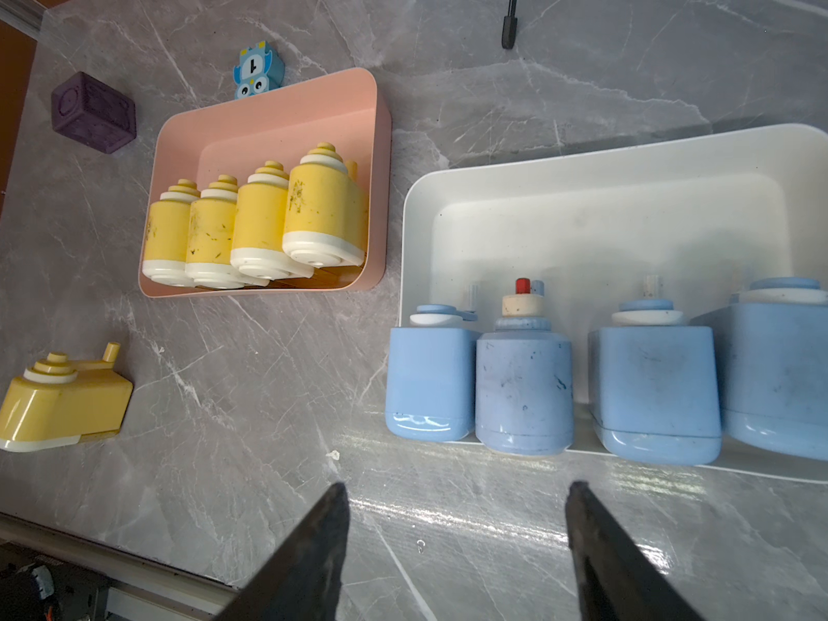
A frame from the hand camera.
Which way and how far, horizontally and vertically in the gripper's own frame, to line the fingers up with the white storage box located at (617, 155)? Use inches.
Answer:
The gripper should go 4.1 in to the right and 2.6 in up.
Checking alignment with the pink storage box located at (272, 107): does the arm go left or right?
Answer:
Left, I think.
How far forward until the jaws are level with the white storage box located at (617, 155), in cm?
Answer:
Something like 19.0 cm.
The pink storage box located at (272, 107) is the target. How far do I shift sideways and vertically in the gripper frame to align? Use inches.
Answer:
In the gripper's frame, pointing the fingers straight at the pink storage box located at (272, 107) calls for a shift of 7.6 in to the left and 3.8 in up.
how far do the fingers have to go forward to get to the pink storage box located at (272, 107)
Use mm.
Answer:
Around 335 mm to go.
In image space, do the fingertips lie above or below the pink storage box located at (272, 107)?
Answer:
The fingertips appear below the pink storage box located at (272, 107) in the camera image.
